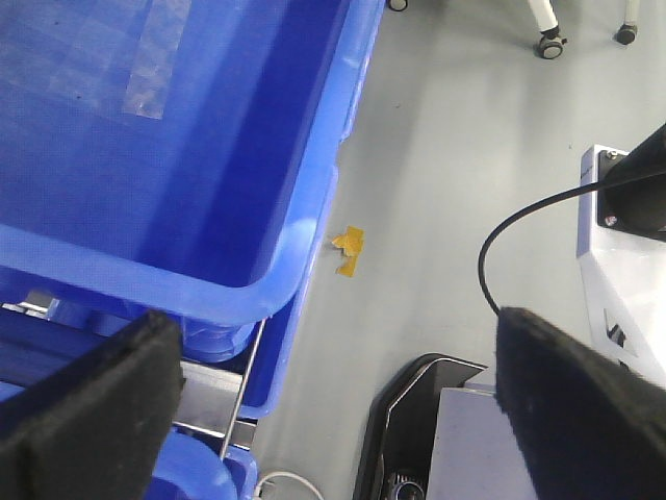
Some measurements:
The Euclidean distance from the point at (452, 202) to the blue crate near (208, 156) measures 100.6 cm.
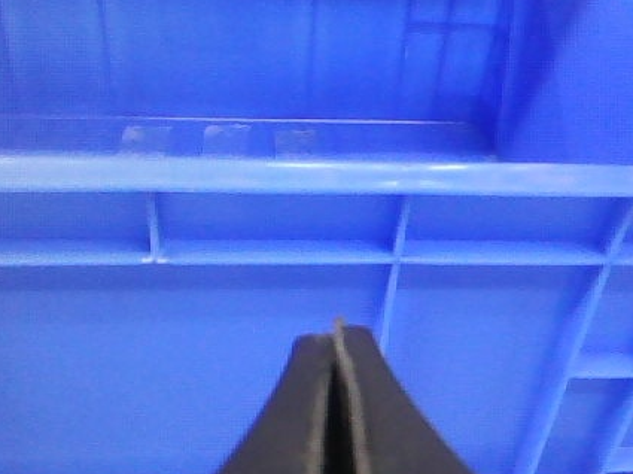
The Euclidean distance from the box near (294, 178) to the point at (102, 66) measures 32.6 cm.
